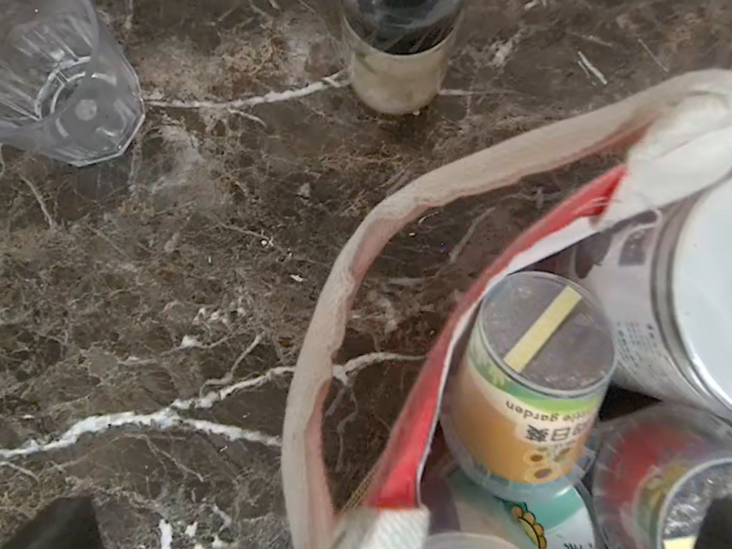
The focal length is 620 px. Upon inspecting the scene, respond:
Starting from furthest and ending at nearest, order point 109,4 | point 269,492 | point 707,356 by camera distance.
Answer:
point 109,4
point 269,492
point 707,356

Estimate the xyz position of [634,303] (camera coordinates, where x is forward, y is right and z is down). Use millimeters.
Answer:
(220, 97, 9)

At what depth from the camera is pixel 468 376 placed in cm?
24.4

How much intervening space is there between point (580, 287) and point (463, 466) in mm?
85

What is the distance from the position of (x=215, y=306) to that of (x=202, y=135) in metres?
0.10

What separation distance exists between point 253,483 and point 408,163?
7.55 inches

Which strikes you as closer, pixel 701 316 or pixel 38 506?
pixel 701 316

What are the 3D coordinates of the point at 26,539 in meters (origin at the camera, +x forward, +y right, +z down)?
(0.090, -0.045, 0.032)

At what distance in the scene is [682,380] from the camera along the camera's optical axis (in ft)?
0.69

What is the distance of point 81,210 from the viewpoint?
374 millimetres

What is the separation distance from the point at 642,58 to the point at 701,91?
279mm

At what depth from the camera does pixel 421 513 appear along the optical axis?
0.490 ft

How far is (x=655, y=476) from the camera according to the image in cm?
23.1

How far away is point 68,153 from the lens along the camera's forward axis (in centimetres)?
34.2

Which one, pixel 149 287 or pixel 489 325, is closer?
pixel 489 325

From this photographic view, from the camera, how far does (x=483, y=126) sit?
373mm

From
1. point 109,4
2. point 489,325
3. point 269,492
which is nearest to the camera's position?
point 489,325

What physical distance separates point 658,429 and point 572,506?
0.05m

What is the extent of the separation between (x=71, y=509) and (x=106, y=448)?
0.29 metres

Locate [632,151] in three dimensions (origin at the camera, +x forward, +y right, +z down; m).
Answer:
(0.137, 0.062, -0.027)

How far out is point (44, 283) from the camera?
1.219 ft

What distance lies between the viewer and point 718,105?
132 millimetres
